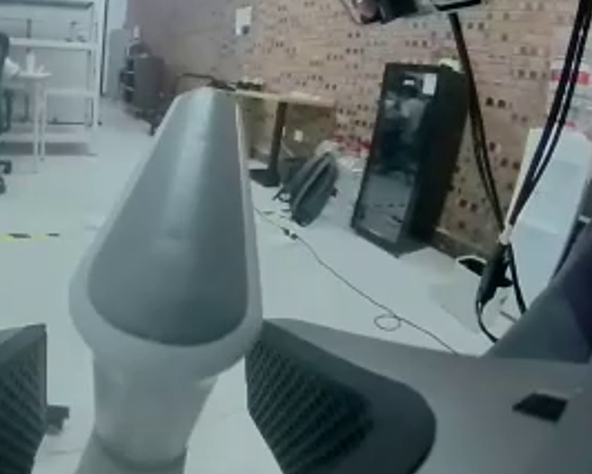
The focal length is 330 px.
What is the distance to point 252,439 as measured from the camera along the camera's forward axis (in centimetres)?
89.2

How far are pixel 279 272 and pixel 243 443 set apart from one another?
0.903m

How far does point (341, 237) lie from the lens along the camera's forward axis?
225.9 cm

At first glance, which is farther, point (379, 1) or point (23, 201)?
point (23, 201)

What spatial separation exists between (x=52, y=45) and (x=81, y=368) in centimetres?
258.9

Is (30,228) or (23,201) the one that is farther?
(23,201)

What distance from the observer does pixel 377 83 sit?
2.497 m

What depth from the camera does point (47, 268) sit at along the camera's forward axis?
3.727 feet

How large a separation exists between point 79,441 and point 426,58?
2.636 m

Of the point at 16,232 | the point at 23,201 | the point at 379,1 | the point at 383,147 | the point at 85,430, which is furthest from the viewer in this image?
the point at 383,147

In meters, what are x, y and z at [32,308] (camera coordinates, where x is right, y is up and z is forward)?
(-0.864, -0.304, 0.938)

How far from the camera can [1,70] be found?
1180mm

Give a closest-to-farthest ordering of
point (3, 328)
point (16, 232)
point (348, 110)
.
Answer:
point (3, 328) < point (16, 232) < point (348, 110)

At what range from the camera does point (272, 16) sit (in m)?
3.088

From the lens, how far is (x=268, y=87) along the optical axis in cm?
334.5

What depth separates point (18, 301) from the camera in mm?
933

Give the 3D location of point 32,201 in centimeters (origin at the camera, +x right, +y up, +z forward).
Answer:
(-148.6, 14.2, 153.4)

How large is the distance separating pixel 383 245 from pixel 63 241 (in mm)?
1817

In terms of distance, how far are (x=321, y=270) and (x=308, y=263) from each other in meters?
0.075

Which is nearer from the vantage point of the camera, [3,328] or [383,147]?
[3,328]

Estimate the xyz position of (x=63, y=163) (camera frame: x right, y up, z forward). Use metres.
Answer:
(-1.822, 0.536, 2.202)

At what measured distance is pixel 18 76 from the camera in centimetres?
142.0

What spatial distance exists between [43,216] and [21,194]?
0.362 m
